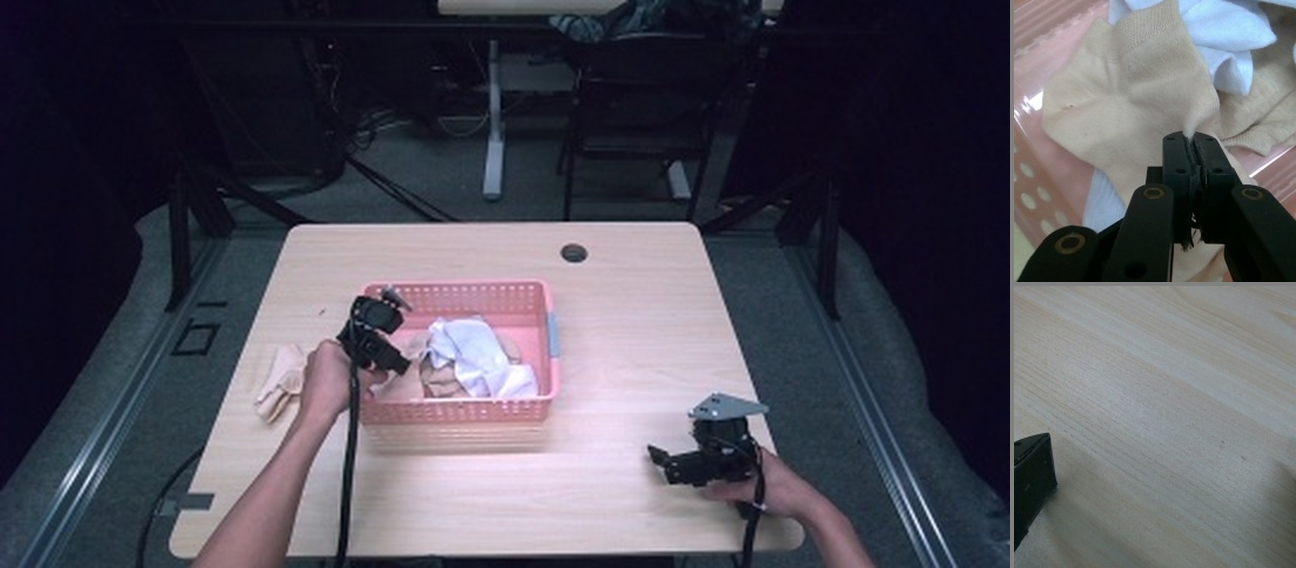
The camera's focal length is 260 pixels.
> depth of the beige sock at pixel 1134,100
Round it. Say it as you would aloud.
twelve centimetres
> Determine whether the surface at 1226,126 or the surface at 1163,119 is closer to the camera.
the surface at 1163,119
> How distant is the beige sock at pixel 1134,100 from the surface at 1014,127? Round it. Say it as you would aloud.
eight centimetres
> please estimate depth for the surface at 1172,29
Round it. Say it as you would aloud.
nine centimetres
> Find the distance between the surface at 1250,80 and the camera. Round it. Say it as you would aloud.
twelve centimetres
> Tell me how far into the scene the surface at 1014,127 sits, measured from the camera. Round it. Say it as you would aloud.
fifteen centimetres
> Between the surface at 1172,29 and the surface at 1048,86, what's the distance? Round it. Say it as you would aloud.
nine centimetres
